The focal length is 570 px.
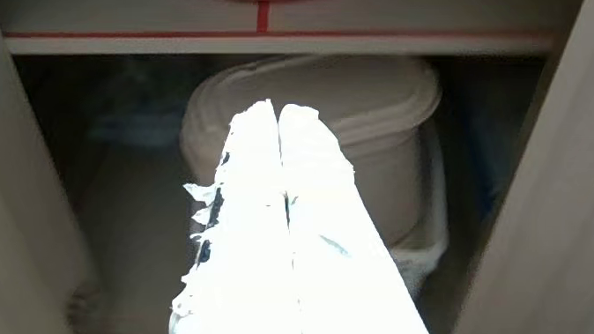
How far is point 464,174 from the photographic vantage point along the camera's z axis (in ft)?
2.410

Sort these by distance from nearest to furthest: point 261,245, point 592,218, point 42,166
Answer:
point 261,245 < point 592,218 < point 42,166

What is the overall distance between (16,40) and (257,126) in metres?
0.429

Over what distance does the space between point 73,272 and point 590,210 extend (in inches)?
19.41

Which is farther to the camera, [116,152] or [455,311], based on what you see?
[116,152]

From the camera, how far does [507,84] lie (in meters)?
0.732

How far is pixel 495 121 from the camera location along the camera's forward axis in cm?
70.7

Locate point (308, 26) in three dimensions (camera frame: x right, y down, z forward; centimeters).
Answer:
(0.8, -11.6, 47.8)

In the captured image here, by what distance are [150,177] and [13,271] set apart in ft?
1.441

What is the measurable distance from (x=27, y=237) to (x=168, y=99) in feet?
1.733

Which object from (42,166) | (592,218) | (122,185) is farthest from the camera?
(122,185)

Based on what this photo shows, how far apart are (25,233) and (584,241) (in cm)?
46.4

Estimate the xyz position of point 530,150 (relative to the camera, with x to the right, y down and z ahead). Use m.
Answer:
(0.148, -0.011, 0.389)

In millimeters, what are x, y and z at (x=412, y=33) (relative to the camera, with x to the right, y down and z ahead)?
(90, -106, 471)

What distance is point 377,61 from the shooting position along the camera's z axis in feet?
1.884

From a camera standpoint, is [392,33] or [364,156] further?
[364,156]

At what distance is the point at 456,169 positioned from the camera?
74.8 cm

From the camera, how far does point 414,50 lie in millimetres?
478

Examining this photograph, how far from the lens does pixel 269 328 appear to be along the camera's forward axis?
0.075 meters

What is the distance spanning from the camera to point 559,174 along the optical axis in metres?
0.404

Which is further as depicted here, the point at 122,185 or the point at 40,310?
the point at 122,185

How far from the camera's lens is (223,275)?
0.267 feet
